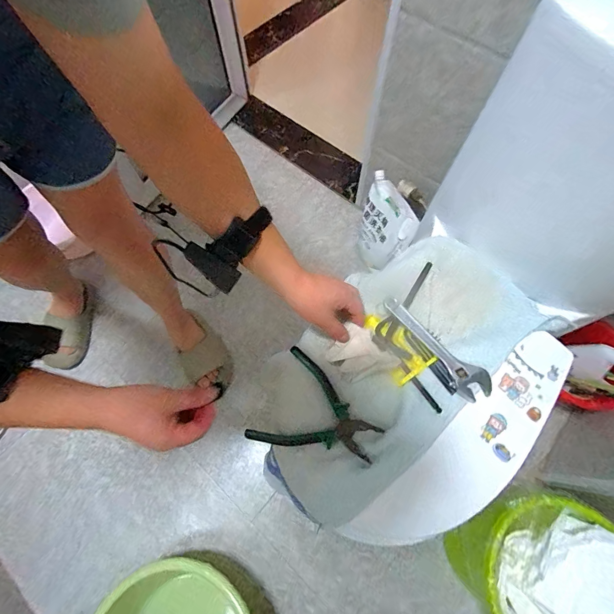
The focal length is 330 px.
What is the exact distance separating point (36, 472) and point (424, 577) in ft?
3.08

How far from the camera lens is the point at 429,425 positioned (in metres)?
0.47

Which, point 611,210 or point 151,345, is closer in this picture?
point 611,210

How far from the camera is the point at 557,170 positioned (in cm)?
47.7

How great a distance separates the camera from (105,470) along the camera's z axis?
827 mm

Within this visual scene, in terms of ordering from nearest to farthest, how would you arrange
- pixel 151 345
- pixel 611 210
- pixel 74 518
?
pixel 611 210
pixel 74 518
pixel 151 345

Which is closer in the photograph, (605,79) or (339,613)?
(605,79)

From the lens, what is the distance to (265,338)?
0.95 metres

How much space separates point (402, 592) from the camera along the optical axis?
0.70 meters

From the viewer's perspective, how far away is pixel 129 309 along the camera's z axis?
1.03 m

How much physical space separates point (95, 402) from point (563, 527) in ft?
2.35

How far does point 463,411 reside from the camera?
1.545 feet

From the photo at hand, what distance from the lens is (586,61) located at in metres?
0.35

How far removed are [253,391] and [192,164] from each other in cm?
68.2

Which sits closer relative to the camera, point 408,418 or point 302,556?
point 408,418

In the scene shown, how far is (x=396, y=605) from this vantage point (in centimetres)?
68.6

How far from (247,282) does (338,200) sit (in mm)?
423

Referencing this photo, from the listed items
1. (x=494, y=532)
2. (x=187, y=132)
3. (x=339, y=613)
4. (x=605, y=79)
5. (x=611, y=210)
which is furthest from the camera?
(x=339, y=613)

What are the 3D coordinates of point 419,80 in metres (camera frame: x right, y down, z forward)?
(0.238, -0.481, 0.705)

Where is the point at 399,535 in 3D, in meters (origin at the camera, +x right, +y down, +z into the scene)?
(0.118, 0.291, 0.422)

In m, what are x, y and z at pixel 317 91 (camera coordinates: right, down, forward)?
(0.062, -1.303, 2.006)

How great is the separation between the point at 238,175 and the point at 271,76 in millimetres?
2098

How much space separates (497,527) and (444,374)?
289 millimetres
